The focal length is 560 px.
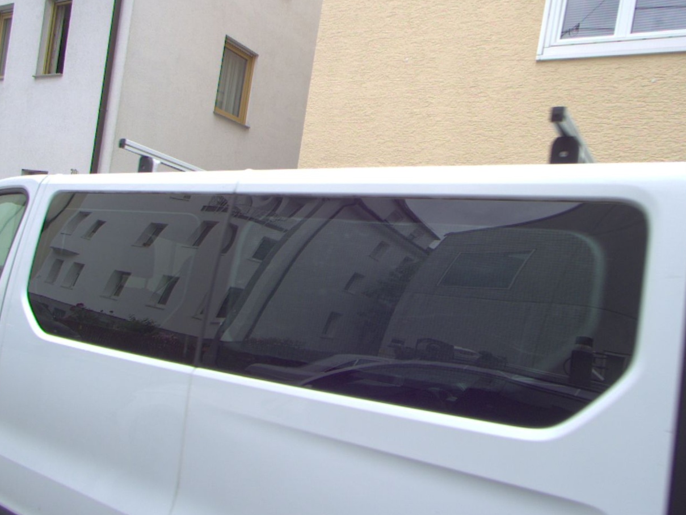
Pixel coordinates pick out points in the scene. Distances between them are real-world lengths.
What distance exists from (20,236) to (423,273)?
2054mm

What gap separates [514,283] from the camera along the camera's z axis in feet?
4.36

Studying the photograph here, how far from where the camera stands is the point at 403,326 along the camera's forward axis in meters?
1.50

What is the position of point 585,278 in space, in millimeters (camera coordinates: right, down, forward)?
(554, 46, 1254)

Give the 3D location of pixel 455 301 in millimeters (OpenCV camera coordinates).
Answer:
(284, 107, 1392)

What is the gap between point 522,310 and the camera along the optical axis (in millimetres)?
1286

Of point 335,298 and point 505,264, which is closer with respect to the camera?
point 505,264

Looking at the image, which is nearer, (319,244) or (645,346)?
(645,346)

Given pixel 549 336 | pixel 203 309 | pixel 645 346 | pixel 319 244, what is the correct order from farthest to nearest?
pixel 203 309 > pixel 319 244 > pixel 549 336 > pixel 645 346

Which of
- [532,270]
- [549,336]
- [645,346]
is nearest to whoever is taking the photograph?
[645,346]

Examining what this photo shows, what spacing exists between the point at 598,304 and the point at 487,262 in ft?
1.02

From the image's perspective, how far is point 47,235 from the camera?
2.60 m

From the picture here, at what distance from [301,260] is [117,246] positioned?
3.36 feet

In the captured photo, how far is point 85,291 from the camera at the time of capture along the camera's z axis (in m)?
2.54

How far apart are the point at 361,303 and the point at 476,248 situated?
35 cm

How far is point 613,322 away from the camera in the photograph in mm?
1181

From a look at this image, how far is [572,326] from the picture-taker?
1.14 m

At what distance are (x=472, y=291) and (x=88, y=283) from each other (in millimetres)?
1780

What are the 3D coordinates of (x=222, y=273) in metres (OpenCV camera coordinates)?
(-0.39, 0.05, 1.83)

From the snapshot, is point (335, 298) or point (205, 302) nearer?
point (335, 298)

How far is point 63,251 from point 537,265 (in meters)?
2.11

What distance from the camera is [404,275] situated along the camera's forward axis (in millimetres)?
1486

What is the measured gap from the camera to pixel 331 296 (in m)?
1.59
